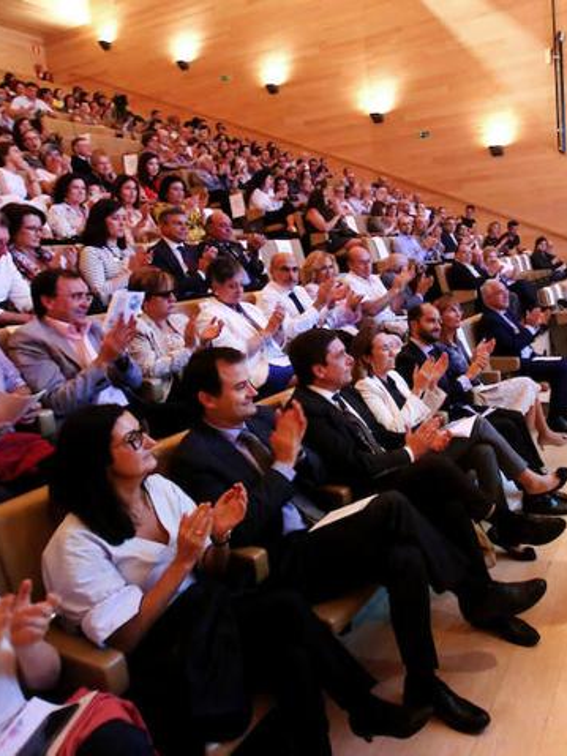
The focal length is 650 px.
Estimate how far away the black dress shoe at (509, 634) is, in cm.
168.8
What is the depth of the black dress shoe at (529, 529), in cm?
208.1
